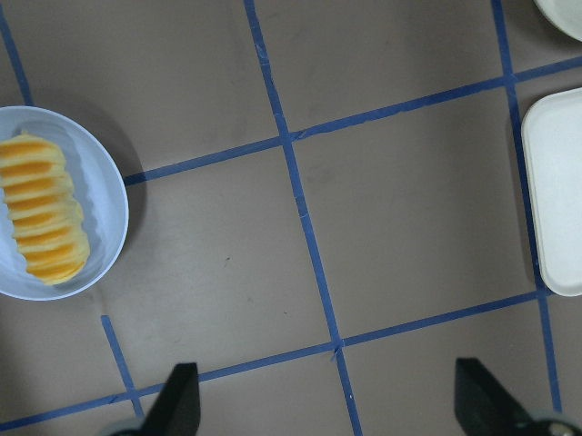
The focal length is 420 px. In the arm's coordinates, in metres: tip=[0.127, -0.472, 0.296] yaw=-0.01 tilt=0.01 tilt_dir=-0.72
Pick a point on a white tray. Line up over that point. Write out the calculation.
White tray: pixel (552, 123)
Spot straight below the gripper: (301, 237)
Error right in the picture ≈ 0.267 m
Error up in the picture ≈ 0.119 m
Picture right, in the arm's axes = (cos(yaw), sin(yaw)) = (cos(-0.01), sin(-0.01)) = (1.000, -0.010)
Picture up, in the arm's axes = (-sin(yaw), cos(yaw)) = (0.010, 1.000)
Move = error right × picture right + error up × picture up = 0.267 × (1.000, -0.010) + 0.119 × (0.010, 1.000) = (0.268, 0.116) m
New position = tip + move = (0.127, -0.472) + (0.268, 0.116) = (0.395, -0.356) m
Length of the move = √(0.268² + 0.116²) = 0.292 m
Lined up to begin with (within 0.02 m)? 0.292 ≥ 0.02, so no
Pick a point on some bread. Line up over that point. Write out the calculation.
Bread: pixel (45, 213)
Spot straight below the gripper: (301, 237)
Error right in the picture ≈ -0.250 m
Error up in the picture ≈ 0.037 m
Picture right, in the arm's axes = (cos(yaw), sin(yaw)) = (cos(-0.01), sin(-0.01)) = (1.000, -0.010)
Picture up, in the arm's axes = (-sin(yaw), cos(yaw)) = (0.010, 1.000)
Move = error right × picture right + error up × picture up = -0.250 × (1.000, -0.010) + 0.037 × (0.010, 1.000) = (-0.250, 0.040) m
New position = tip + move = (0.127, -0.472) + (-0.250, 0.040) = (-0.123, -0.432) m
Length of the move = √((-0.250)² + 0.040²) = 0.253 m
Lined up to begin with (within 0.02 m)? 0.253 ≥ 0.02, so no
